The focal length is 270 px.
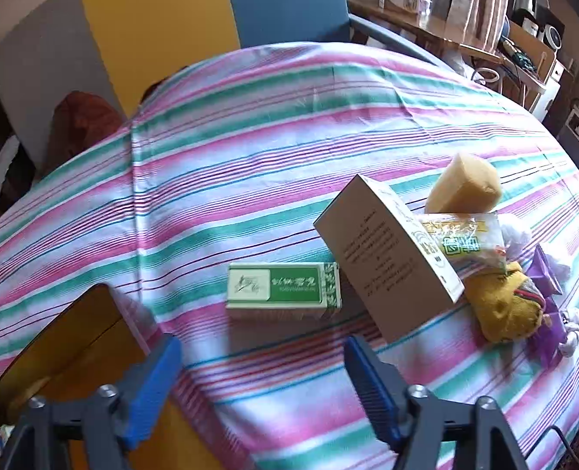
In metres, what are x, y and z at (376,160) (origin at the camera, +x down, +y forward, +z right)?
(-0.080, 0.266, 0.093)

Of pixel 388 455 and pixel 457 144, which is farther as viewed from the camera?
pixel 457 144

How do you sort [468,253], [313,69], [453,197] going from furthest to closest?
[313,69] → [453,197] → [468,253]

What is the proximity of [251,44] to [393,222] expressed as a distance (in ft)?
2.453

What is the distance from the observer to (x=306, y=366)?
6.40 inches

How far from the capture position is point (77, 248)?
0.209 metres

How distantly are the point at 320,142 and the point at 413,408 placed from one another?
261mm

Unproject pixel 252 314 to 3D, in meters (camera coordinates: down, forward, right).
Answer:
(0.051, 0.165, -0.024)

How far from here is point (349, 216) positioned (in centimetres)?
16.6

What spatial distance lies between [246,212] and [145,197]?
0.111 m

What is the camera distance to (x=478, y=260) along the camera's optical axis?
0.173 m

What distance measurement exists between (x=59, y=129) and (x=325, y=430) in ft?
2.957

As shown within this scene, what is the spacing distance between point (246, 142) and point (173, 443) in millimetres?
285

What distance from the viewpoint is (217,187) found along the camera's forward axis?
24.1cm

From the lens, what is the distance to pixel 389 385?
76 millimetres

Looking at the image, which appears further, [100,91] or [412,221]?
[100,91]

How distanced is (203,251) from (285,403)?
0.429 ft

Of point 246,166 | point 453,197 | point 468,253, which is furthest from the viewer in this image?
point 246,166

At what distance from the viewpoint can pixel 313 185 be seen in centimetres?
24.5

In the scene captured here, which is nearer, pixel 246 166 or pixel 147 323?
pixel 147 323

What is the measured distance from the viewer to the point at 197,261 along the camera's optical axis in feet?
0.660

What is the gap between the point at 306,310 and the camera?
0.518ft

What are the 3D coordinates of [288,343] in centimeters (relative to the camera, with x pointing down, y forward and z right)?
(7.3, 17.1, 0.0)
